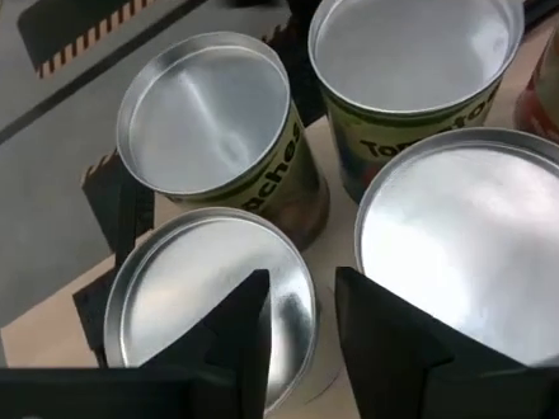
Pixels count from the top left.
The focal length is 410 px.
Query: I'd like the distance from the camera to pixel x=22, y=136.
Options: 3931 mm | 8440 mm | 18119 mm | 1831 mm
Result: 1831 mm
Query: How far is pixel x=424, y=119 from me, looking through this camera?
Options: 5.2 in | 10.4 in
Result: 5.2 in
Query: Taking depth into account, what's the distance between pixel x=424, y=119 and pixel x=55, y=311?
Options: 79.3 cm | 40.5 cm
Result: 40.5 cm
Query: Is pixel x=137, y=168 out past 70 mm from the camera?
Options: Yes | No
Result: Yes
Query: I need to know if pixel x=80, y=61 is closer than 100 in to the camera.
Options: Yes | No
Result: Yes
